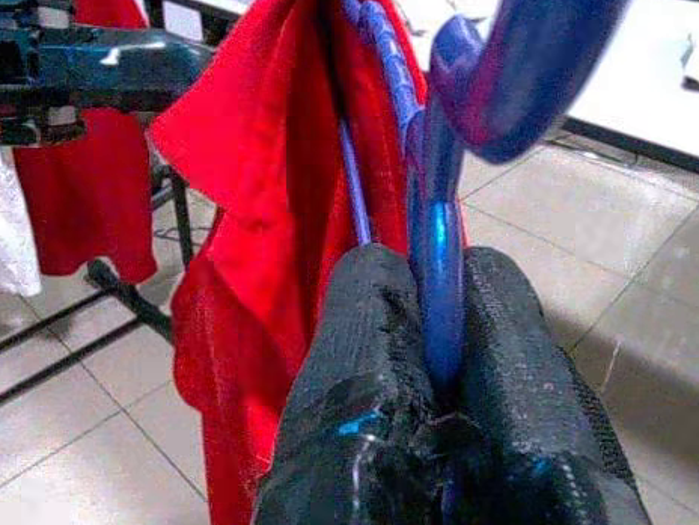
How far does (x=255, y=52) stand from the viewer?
0.166 m

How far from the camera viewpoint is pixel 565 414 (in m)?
0.061

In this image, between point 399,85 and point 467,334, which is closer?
point 467,334

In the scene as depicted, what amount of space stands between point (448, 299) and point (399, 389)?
1.4 cm

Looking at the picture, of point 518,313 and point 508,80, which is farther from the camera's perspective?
point 518,313

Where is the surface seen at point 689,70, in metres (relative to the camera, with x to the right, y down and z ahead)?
(0.406, -0.229, 0.682)

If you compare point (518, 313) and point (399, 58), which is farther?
point (399, 58)

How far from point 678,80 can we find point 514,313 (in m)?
0.782

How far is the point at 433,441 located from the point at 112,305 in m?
1.456

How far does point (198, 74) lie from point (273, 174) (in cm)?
6.0

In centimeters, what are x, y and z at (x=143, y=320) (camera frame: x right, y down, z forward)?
(-45.5, 12.7, 136.5)

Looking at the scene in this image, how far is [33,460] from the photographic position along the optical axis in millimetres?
1104

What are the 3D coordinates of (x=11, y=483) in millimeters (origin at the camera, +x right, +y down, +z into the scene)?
(-574, 374, 1073)

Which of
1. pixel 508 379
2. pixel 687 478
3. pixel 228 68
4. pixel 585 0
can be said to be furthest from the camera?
pixel 687 478

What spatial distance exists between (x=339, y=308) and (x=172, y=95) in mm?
170

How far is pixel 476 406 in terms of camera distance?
65mm

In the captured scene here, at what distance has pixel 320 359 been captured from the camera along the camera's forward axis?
6.7 cm

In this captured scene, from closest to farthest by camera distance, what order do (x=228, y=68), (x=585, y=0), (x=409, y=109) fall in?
(x=585, y=0)
(x=409, y=109)
(x=228, y=68)

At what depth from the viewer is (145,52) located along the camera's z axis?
0.692 feet

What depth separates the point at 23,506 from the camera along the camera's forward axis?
1.040m

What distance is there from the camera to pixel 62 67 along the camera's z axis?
216mm

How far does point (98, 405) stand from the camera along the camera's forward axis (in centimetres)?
119.4
